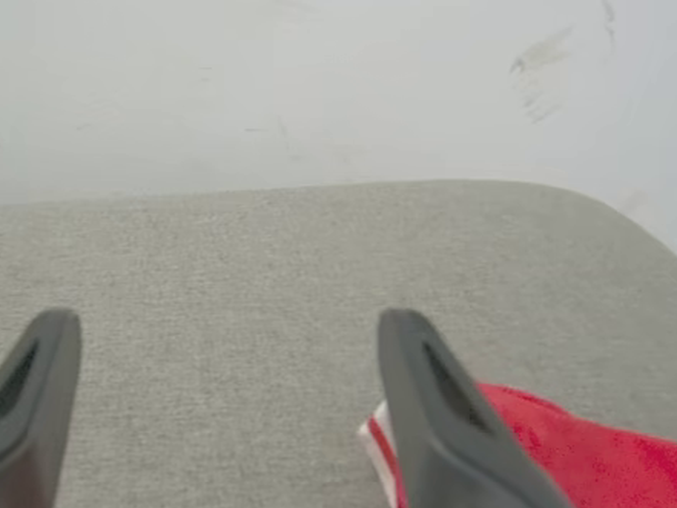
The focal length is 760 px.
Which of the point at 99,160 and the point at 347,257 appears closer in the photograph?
the point at 347,257

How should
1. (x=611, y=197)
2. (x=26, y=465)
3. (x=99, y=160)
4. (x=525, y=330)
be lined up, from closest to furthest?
(x=26, y=465) → (x=525, y=330) → (x=99, y=160) → (x=611, y=197)

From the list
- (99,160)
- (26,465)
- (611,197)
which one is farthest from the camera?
(611,197)

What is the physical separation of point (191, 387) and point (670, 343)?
0.212m

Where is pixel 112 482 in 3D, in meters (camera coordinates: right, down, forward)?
(-0.076, 0.078, 0.245)

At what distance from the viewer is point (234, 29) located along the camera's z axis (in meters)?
0.581

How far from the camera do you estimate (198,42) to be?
0.580m

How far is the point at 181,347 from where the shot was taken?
0.310 metres

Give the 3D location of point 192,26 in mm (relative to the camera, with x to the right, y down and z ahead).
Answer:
(-112, -175, 573)

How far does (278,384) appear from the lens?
29.6cm

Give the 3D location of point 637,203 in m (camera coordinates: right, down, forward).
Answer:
(0.268, -0.046, 0.733)

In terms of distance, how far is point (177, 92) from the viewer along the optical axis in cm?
59.8

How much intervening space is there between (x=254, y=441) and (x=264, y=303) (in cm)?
8.7

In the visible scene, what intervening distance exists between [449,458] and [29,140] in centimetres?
58.4

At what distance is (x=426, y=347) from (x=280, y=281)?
0.261 m

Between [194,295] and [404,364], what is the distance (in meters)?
0.258

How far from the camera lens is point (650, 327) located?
36.1 cm

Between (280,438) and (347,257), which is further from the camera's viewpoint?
(347,257)

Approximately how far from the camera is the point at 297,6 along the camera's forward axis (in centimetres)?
58.2

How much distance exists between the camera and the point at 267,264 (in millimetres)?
374

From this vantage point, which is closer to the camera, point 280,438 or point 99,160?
point 280,438

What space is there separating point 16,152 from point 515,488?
1.961 ft

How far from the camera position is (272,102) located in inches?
24.31
